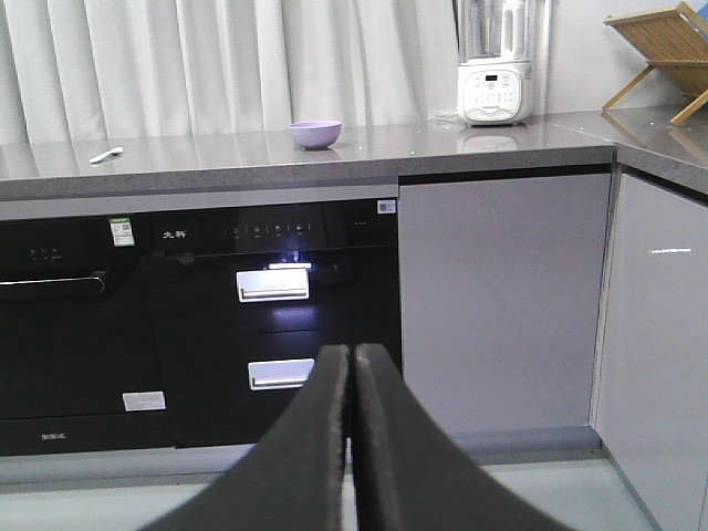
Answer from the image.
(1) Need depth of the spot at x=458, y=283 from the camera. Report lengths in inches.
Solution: 48.7 in.
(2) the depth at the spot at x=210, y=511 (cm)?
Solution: 6.1 cm.
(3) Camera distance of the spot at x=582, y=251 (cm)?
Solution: 122.0 cm.
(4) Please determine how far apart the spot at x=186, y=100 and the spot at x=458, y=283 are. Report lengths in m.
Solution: 1.072 m.
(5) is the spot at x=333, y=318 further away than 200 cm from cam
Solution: No.
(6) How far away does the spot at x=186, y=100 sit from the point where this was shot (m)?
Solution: 1.748 m.
